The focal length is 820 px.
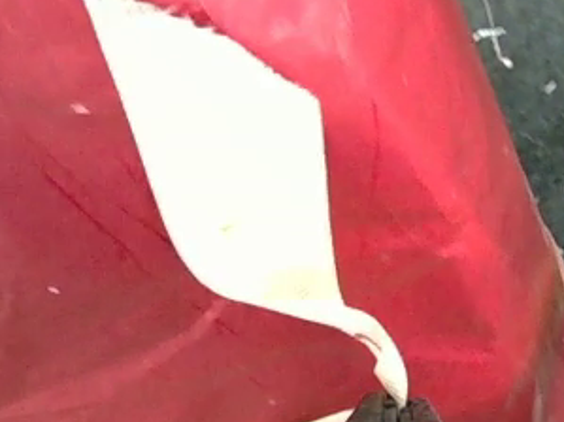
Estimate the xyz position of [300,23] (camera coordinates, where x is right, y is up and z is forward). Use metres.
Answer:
(0.004, 0.029, 0.134)

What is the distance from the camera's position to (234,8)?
13.1cm

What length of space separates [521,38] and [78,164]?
0.390ft

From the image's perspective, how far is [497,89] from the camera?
0.212 meters

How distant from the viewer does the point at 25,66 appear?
0.425 feet

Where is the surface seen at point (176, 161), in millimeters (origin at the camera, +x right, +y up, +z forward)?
(-17, 8, 146)

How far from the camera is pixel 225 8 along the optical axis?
0.131 m

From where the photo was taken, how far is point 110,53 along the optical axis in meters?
0.132

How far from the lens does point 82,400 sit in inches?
6.99

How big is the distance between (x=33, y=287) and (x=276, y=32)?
63mm

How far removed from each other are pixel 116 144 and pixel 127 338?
0.155 ft

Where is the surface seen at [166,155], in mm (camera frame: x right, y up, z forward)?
(-19, 9, 145)

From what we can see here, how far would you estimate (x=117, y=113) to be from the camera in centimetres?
13.9

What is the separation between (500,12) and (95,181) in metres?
0.110

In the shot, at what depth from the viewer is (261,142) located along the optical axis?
147 millimetres

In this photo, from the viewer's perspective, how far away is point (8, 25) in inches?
4.93
